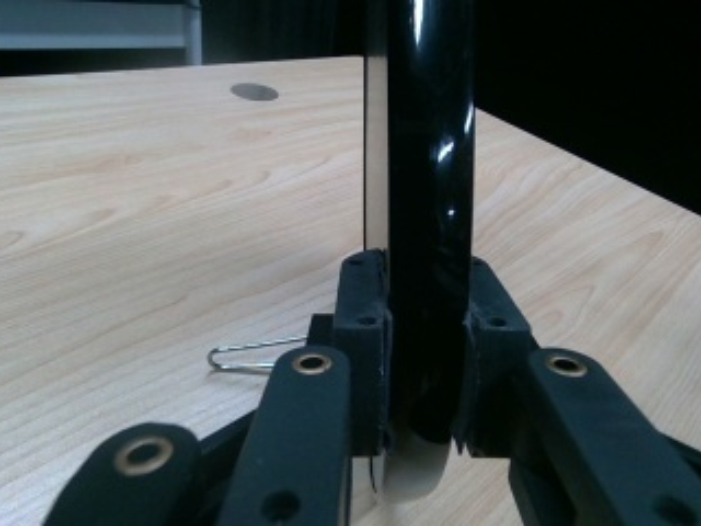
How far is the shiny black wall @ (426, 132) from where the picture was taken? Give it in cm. 7.7 centimeters
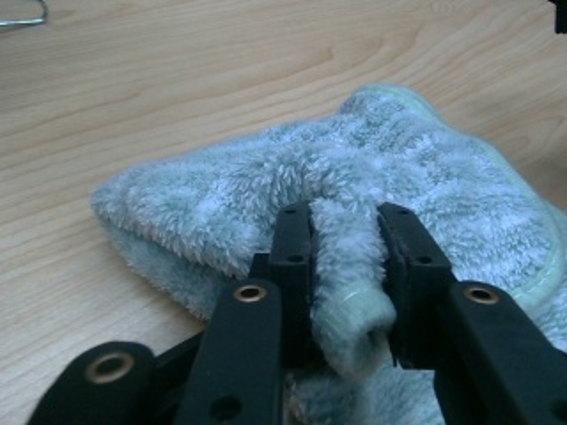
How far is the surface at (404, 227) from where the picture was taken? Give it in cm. 8.5 centimeters
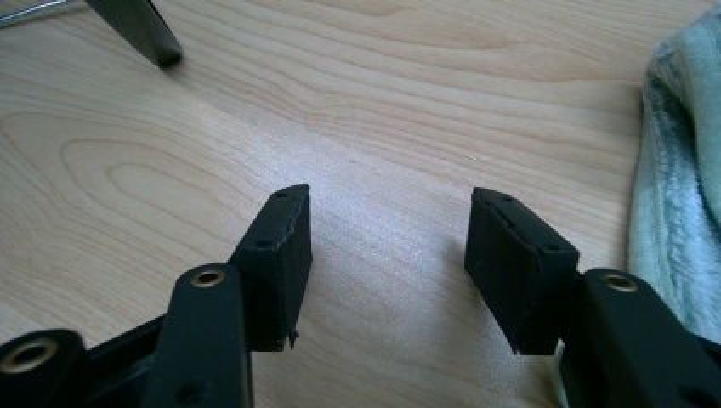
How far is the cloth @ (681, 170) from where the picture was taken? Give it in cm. 11.1 centimeters
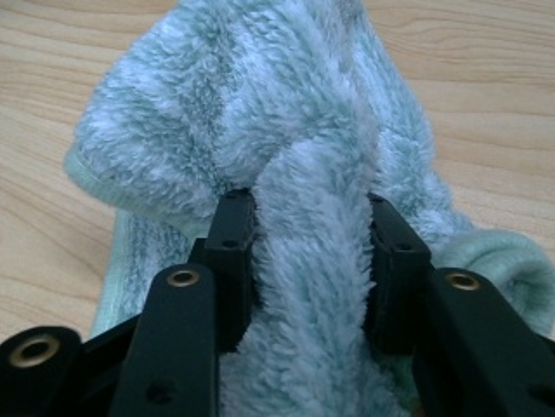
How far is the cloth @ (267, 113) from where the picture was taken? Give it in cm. 8.9 centimeters
